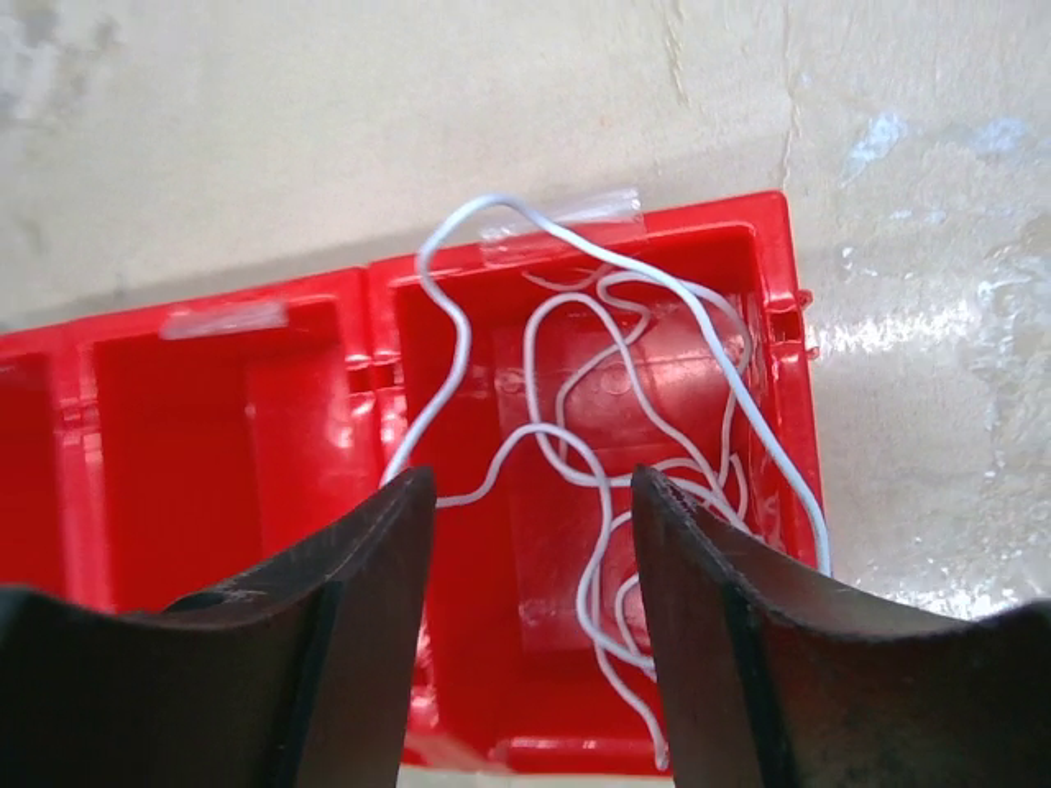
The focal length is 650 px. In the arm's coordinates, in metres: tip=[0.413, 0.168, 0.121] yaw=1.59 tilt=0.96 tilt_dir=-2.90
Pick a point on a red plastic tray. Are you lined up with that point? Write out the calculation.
Red plastic tray: at (166, 463)
Going straight down, the gripper lands at: (617, 463)
Error right in the image: about -0.167 m
Error up in the image: about 0.000 m
Image right, in the arm's axes = (cos(yaw), sin(yaw)) = (cos(1.59), sin(1.59)) = (-0.019, 1.000)
Image up, in the arm's axes = (-sin(yaw), cos(yaw)) = (-1.000, -0.019)
Move = error right * image right + error up * image up = -0.167 * (-0.019, 1.000) + 0.000 * (-1.000, -0.019) = (0.003, -0.167) m
New position = tip + move = (0.413, 0.168) + (0.003, -0.167) = (0.416, 0.001) m
Distance to move = sqrt(0.003^2 + (-0.167)^2) = 0.167 m
Lined up (within 0.02 m)? 0.167 >= 0.02, so no
